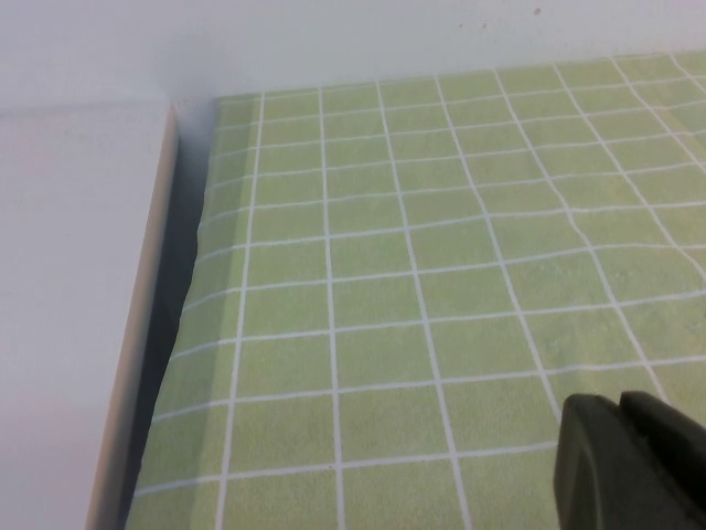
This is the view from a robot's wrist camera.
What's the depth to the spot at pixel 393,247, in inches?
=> It's 15.6 inches away.
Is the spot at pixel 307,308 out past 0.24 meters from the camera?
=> yep
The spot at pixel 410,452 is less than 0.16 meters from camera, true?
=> nope
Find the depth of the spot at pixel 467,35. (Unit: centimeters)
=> Roughly 55.5 centimeters.
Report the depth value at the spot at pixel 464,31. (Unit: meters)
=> Somewhere near 0.552 meters.
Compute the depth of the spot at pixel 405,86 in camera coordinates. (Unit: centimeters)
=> The spot at pixel 405,86 sits about 56.1 centimeters away.
